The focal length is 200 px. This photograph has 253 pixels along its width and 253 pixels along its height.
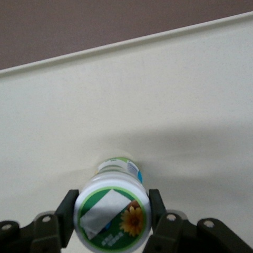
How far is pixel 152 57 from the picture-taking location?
0.670ft

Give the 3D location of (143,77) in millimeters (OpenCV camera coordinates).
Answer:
(17, -50, 207)

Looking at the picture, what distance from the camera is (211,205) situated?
215 millimetres

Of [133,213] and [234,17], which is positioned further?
[234,17]

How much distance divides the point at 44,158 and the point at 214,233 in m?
0.183

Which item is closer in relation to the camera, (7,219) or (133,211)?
(133,211)

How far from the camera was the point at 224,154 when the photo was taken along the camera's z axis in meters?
0.210

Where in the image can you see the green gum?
(112, 211)

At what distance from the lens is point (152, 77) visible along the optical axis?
0.676 ft

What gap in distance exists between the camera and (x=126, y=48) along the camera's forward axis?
20.5 cm

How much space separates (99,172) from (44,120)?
101 mm

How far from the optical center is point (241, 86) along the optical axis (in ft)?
0.664

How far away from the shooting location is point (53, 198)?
0.733ft

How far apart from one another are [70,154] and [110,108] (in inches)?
2.61

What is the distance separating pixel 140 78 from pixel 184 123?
65 mm

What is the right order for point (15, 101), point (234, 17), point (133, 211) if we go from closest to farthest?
point (133, 211), point (234, 17), point (15, 101)

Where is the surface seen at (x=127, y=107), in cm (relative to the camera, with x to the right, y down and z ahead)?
(0.1, -1.9, 21.0)

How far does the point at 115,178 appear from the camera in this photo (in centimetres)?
13.0
